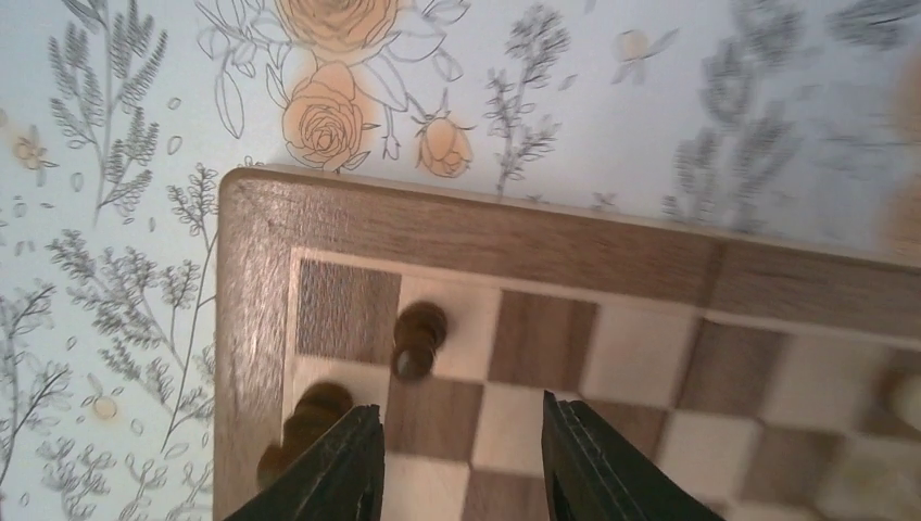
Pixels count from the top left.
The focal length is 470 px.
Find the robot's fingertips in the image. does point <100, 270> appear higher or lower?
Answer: higher
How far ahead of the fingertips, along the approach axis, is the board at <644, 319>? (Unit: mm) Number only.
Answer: 47
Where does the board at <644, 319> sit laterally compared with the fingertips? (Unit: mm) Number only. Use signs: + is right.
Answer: 51
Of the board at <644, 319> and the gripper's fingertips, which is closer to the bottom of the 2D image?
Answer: the gripper's fingertips
